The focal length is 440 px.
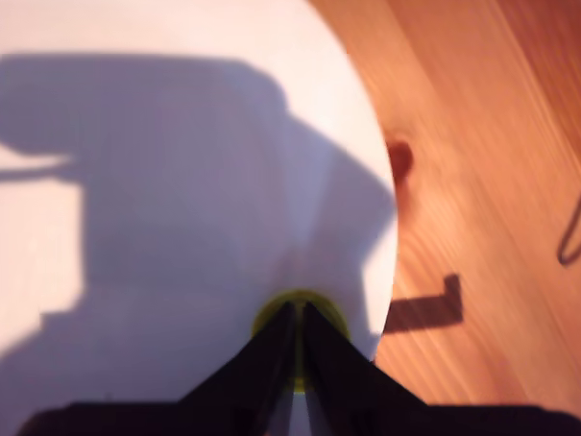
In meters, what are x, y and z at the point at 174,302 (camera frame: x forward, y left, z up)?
(0.140, 0.037, -0.027)

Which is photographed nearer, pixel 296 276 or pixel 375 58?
pixel 296 276

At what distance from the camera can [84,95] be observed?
0.440 feet

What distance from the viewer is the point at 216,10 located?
0.420 ft

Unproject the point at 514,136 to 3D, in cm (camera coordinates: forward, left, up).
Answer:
(17.8, -9.0, 3.3)

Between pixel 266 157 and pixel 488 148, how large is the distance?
0.093 meters

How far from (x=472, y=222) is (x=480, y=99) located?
0.162 ft

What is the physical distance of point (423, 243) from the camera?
0.541ft

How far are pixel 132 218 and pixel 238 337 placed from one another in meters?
0.051

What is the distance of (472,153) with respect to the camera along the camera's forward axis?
17.3cm

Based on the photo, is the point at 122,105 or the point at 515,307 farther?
the point at 515,307

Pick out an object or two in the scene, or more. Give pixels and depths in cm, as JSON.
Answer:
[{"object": "green disc", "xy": [300, 314], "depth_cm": 12.0}, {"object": "plate", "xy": [171, 184], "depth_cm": 14.2}]

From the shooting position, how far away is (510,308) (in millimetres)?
173

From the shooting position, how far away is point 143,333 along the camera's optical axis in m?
0.138

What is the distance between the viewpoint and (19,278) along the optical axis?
13.2 cm

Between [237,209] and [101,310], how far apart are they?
53 millimetres

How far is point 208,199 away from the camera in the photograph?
14.3 centimetres

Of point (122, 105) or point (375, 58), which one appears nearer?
point (122, 105)
